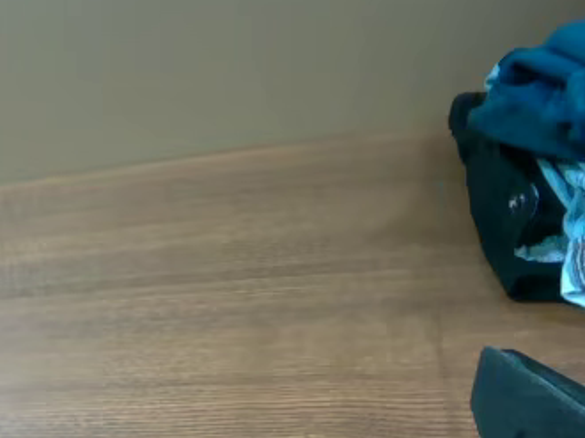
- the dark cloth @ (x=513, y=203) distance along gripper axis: 264 millimetres
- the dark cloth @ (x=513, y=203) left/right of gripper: Right
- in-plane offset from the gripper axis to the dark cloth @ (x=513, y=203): Right 199 millimetres and down 111 millimetres
